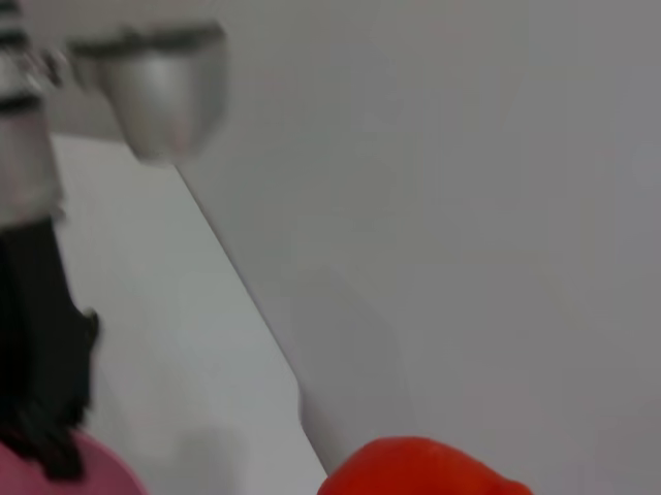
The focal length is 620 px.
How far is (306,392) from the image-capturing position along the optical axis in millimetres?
619

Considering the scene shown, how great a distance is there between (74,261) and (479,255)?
13.75 inches

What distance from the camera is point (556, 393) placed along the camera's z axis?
41.4 centimetres

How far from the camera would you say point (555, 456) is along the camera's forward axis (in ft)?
1.385

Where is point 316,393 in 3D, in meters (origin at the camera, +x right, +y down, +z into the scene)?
(-0.020, 0.141, 0.611)

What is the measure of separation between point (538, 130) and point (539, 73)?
0.036 m

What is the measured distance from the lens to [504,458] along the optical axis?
0.455 metres

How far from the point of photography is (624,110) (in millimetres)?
366

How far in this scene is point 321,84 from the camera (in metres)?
0.556

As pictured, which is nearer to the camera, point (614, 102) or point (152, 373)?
point (614, 102)

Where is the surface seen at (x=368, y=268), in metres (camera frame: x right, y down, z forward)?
(0.027, 0.017, 0.546)

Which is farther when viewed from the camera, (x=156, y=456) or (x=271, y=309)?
(x=271, y=309)

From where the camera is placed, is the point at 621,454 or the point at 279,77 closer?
the point at 621,454

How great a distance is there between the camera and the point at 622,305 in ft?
1.235

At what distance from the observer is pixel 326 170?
0.567 metres

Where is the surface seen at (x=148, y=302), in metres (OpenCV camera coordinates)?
(-0.170, 0.048, 0.566)

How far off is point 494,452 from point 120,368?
0.296 m

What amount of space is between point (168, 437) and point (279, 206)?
0.244 m

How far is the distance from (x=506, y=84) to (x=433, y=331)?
195 millimetres

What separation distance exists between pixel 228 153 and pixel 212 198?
0.205 feet

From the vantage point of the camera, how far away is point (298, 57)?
0.572 metres
